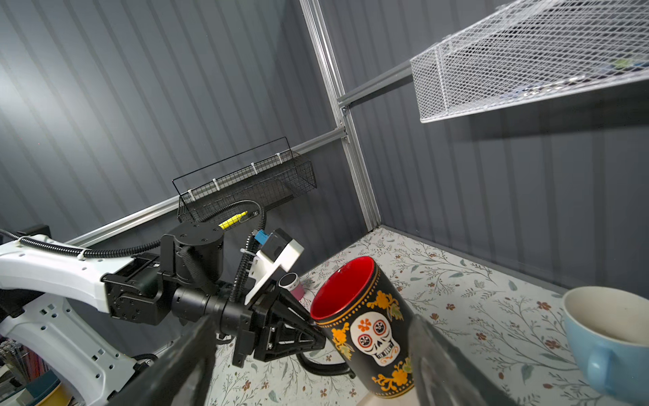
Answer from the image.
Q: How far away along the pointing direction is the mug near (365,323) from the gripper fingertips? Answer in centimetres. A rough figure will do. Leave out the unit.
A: 9
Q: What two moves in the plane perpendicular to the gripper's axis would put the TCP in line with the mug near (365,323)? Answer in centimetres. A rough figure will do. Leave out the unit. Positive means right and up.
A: (5, -12)
